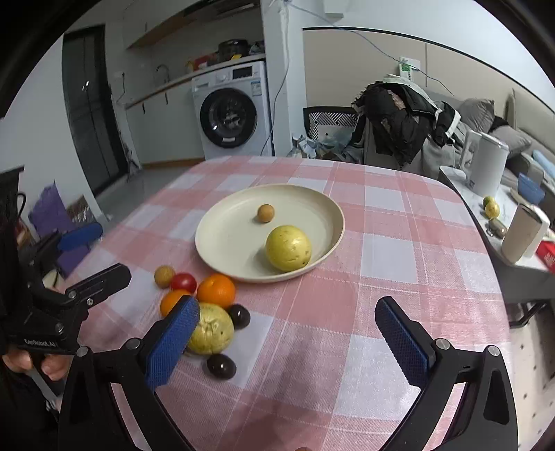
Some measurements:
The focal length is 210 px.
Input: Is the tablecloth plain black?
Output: No, it isn't
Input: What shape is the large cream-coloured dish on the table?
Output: Round
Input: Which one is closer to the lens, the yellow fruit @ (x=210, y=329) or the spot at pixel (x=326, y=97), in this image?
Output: yellow fruit @ (x=210, y=329)
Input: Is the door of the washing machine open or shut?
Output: Shut
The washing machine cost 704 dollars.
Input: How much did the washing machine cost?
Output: The washing machine cost 704 dollars.
